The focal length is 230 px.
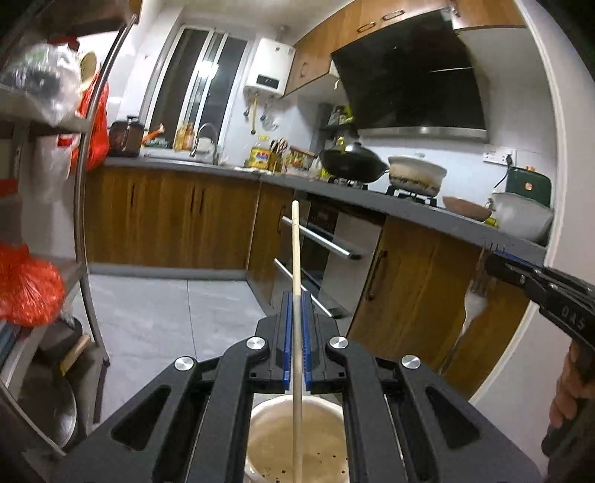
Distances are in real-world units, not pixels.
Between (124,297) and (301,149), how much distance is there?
1381 mm

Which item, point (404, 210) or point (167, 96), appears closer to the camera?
point (404, 210)

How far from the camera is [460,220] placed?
0.37 meters

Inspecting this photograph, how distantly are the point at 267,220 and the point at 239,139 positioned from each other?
38.11 inches

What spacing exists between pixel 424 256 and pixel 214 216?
127.7 cm

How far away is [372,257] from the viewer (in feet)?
2.04

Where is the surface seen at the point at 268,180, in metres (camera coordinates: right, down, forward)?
(-0.155, -0.380, 1.318)

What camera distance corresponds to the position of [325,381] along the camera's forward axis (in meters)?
0.06

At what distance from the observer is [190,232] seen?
4.535 ft

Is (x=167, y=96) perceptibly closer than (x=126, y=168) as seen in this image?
No

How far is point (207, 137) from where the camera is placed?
67.43 inches

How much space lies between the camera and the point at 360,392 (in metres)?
0.05

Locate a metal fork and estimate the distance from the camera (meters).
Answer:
(473, 308), 0.141 meters

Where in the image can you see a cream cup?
(275, 446)

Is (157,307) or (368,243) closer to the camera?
(368,243)

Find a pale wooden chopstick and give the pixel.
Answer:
(296, 253)

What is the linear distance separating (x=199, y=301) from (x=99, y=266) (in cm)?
79.0

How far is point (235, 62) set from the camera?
164.7 centimetres

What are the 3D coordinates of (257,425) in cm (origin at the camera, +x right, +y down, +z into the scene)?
(-2.5, 12.1, 11.6)

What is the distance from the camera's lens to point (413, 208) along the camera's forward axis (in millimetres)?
474
